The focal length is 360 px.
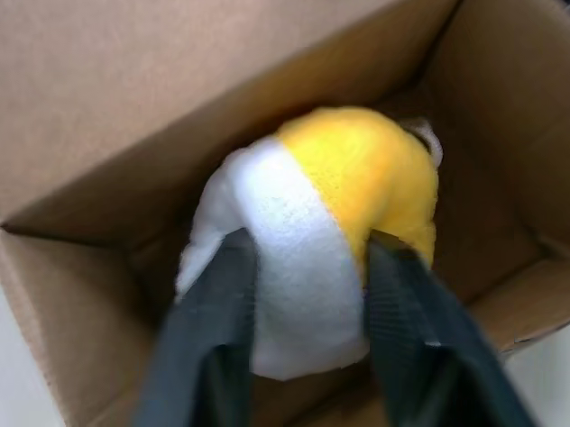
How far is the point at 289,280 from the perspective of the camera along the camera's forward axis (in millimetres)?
83

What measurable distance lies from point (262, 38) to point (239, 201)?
3.8 centimetres

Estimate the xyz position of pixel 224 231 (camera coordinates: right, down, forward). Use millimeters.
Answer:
(-16, 5, 94)

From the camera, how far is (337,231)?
0.082m

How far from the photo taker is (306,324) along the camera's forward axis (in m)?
0.088

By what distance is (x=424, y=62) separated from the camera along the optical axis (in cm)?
13.3

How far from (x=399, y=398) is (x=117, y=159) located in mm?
75

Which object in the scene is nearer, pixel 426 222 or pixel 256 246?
pixel 256 246

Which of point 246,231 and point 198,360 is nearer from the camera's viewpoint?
point 198,360

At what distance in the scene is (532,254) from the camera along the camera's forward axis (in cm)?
14.0

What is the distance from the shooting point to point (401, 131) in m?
0.104

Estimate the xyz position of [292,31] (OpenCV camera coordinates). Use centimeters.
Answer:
(0.2, -4.2, 8.1)

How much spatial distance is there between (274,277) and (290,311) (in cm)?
1.0

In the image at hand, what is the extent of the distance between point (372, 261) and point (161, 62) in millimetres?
64

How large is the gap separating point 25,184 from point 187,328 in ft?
0.157

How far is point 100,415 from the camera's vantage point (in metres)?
0.077

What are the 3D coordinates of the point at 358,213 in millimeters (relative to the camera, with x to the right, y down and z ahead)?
(18, 0, 86)

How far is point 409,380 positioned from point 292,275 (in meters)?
0.033

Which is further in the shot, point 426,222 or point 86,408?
point 426,222

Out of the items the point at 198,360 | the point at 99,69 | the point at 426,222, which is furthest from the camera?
the point at 426,222

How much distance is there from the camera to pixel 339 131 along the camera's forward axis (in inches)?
3.58

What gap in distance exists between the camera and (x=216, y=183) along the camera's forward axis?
0.319ft

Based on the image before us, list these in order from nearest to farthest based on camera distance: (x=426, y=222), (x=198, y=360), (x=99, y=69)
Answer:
1. (x=198, y=360)
2. (x=99, y=69)
3. (x=426, y=222)
